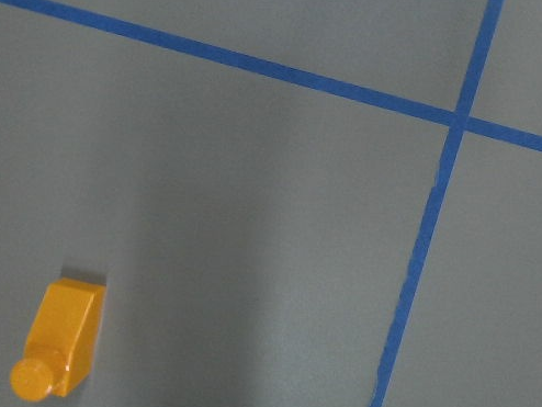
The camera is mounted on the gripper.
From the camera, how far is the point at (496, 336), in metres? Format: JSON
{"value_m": 0.343}

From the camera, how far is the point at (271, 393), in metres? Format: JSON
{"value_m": 0.356}

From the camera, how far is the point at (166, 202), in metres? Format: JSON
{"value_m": 0.349}

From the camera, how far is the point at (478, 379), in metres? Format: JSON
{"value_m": 0.346}

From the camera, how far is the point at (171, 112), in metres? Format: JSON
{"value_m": 0.344}

